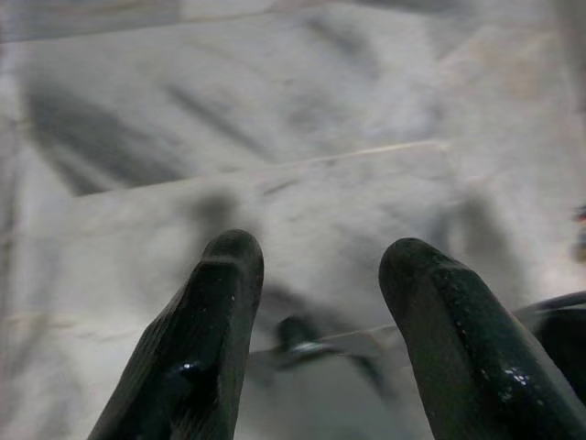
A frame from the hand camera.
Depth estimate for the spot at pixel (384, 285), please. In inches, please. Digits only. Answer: 3.9
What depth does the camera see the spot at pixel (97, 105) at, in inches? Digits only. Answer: 29.5
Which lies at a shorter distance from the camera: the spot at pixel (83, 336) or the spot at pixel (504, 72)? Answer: spot at pixel (83, 336)
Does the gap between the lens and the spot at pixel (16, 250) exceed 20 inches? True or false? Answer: True.
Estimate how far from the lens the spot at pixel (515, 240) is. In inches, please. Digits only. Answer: 26.9
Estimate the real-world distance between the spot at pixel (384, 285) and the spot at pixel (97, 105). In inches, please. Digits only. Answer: 32.1
